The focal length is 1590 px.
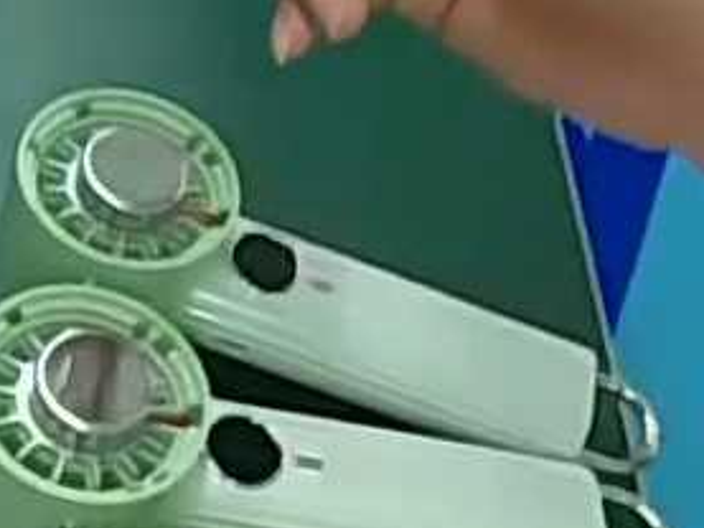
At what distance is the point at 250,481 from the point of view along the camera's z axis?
16.37 inches

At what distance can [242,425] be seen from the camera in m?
0.425

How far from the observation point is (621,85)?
0.395 meters

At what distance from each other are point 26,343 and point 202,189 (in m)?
0.079

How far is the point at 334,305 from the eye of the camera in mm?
464

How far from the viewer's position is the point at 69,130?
45.1 cm

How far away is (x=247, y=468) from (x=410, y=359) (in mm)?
70

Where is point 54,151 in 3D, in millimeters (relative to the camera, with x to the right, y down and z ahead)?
(-85, -32, 448)

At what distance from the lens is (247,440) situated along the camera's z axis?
0.422m

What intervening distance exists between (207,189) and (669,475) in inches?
40.09

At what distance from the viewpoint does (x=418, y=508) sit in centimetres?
43.0

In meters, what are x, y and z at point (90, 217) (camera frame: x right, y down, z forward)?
(-0.072, -0.013, 0.437)

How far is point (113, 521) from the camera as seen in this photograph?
379 millimetres

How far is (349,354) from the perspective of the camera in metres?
0.459

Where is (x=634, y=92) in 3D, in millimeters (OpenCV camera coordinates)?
(66, -42, 396)
